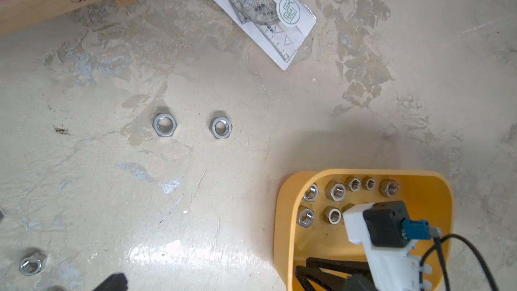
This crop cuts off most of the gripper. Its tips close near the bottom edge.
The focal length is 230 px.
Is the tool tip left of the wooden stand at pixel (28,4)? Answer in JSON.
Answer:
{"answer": false}
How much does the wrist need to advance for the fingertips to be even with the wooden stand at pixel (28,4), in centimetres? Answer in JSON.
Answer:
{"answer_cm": 13.9}
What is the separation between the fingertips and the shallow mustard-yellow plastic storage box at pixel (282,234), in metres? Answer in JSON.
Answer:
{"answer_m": 0.188}
